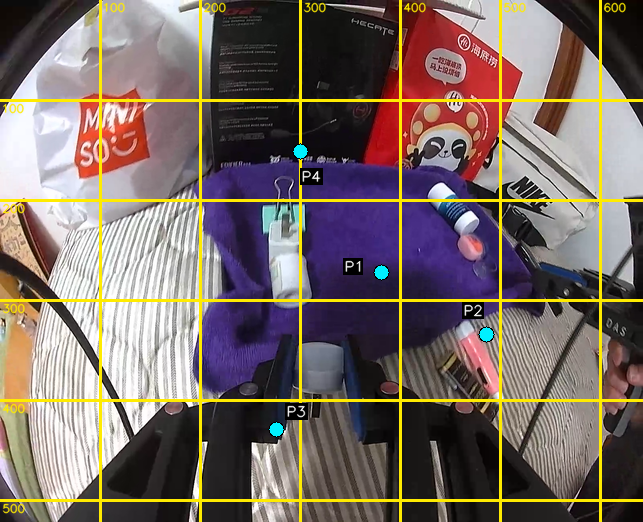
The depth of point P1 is 23 centimetres.
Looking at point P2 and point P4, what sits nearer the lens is point P2.
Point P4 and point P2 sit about 31 centimetres from each other.
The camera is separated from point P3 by 6 centimetres.
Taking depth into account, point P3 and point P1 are 19 centimetres apart.
